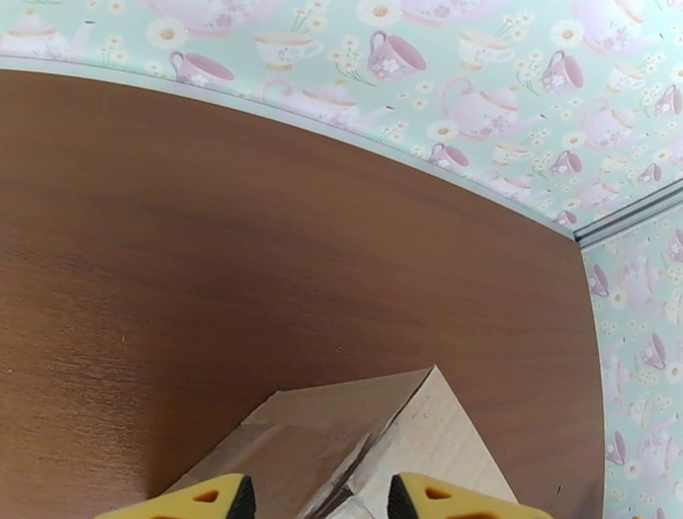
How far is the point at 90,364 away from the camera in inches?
9.07

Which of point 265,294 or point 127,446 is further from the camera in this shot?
point 265,294

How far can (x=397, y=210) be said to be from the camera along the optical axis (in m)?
0.428

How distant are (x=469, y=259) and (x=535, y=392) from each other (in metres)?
0.191

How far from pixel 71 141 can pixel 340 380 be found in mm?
292

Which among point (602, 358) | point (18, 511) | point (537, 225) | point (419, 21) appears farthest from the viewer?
point (602, 358)

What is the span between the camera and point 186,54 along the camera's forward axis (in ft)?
1.109

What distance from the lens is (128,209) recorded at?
28.0 cm

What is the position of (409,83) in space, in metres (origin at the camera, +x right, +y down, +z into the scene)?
(0.071, -0.181, 0.399)

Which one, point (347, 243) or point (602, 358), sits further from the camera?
point (602, 358)

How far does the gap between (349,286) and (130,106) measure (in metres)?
0.249

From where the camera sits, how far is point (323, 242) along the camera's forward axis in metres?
0.364

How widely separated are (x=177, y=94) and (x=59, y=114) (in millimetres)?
119

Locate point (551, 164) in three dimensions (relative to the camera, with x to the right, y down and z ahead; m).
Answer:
(0.300, -0.138, 0.528)

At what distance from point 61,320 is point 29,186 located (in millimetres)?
108

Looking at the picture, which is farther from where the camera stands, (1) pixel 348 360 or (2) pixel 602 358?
(2) pixel 602 358

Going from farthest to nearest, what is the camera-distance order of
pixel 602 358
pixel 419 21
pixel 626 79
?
1. pixel 602 358
2. pixel 626 79
3. pixel 419 21

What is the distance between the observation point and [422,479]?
0.080m

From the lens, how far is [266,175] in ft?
1.167

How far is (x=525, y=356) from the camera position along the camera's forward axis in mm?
471

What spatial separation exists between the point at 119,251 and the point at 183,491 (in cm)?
23.7

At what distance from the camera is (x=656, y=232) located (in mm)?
593

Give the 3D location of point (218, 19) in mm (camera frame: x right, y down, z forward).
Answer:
(-104, -210, 305)
